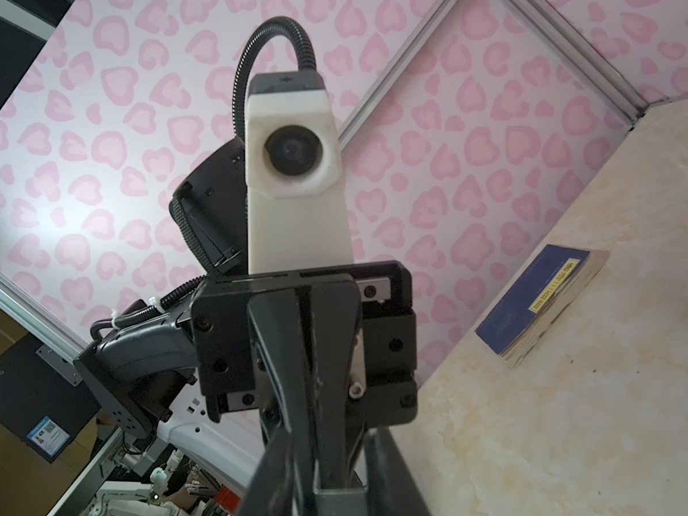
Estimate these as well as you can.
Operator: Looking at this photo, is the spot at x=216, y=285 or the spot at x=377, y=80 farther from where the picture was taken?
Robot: The spot at x=377, y=80.
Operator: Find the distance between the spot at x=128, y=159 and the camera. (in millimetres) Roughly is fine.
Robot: 726 mm.
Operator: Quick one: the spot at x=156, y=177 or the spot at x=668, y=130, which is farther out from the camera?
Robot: The spot at x=156, y=177.
